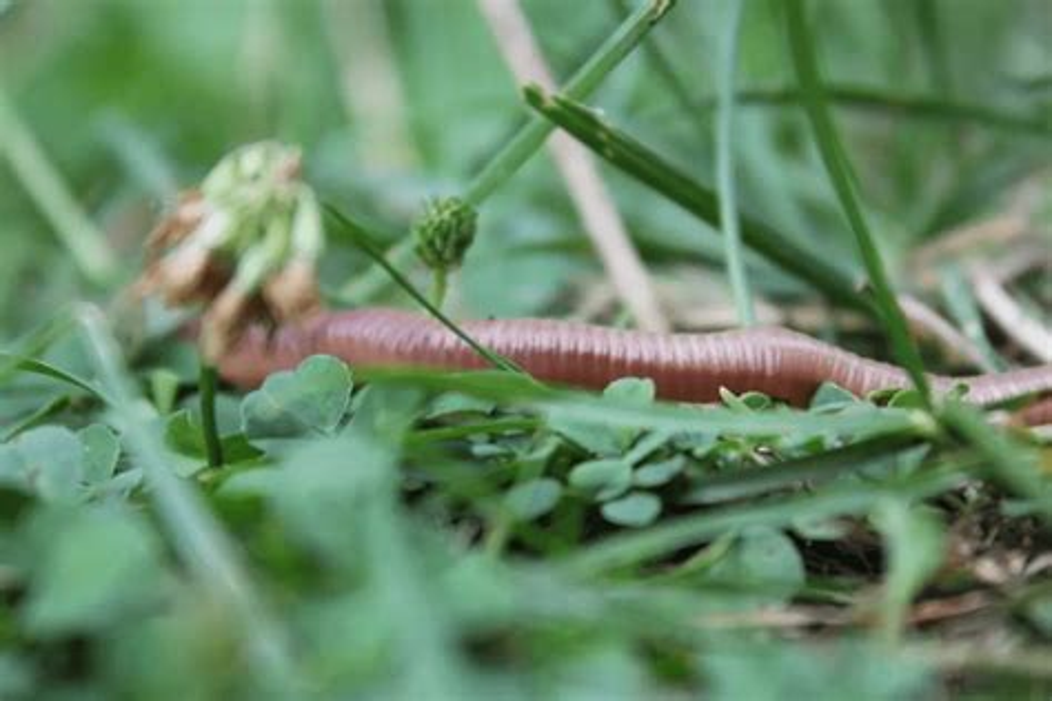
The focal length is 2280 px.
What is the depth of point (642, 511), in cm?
18.5
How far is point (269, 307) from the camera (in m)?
0.18
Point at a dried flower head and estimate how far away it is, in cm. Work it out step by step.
Position in the image: (240, 245)
Edges: (203, 351), (298, 149)
Apparent span = sqrt((298 - 203)**2 + (351 - 149)**2) = 223 px
Physical span ~ 1.8 cm
Distance = focal length * physical span / apparent span = 2280 * 1.8 / 223 = 18.4 cm
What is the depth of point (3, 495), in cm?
18.0
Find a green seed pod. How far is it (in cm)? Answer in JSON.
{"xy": [444, 234], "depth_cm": 22.0}
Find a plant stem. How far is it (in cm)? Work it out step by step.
Position in the image: (413, 291)
Edges: (325, 207), (527, 376)
Apparent span = sqrt((527 - 325)**2 + (376 - 207)**2) = 263 px
Physical span ~ 2.5 cm
Distance = focal length * physical span / apparent span = 2280 * 2.5 / 263 = 21.7 cm
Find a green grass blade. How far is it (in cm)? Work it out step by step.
Position in the image: (751, 517)
Edges: (564, 562), (959, 473)
Apparent span = sqrt((959 - 564)**2 + (562 - 473)**2) = 405 px
Physical span ~ 3.0 cm
Distance = focal length * physical span / apparent span = 2280 * 3.0 / 405 = 16.9 cm
